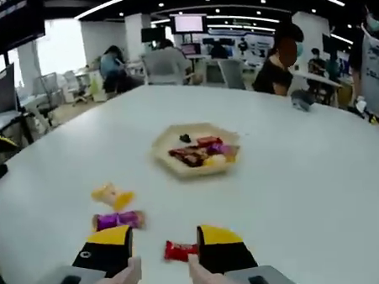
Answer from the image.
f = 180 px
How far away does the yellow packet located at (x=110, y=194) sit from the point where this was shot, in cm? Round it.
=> approximately 28 centimetres
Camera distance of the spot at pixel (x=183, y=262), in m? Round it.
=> approximately 0.20 metres
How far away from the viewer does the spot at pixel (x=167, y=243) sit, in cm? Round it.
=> approximately 22 centimetres
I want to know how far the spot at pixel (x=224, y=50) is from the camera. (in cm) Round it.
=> approximately 173 centimetres
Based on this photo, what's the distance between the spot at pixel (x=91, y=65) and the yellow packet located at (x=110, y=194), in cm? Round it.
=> approximately 439 centimetres
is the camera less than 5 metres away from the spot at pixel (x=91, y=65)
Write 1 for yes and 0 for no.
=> 1
